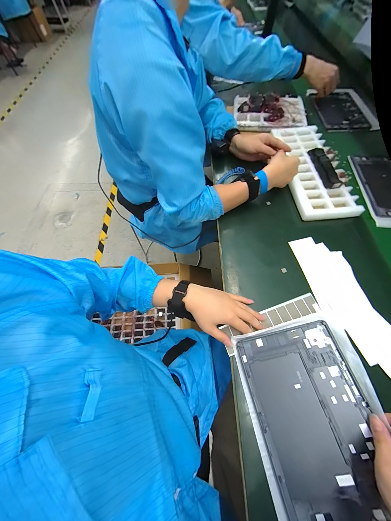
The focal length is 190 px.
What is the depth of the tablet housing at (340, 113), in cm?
74.1
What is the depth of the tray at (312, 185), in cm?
56.7
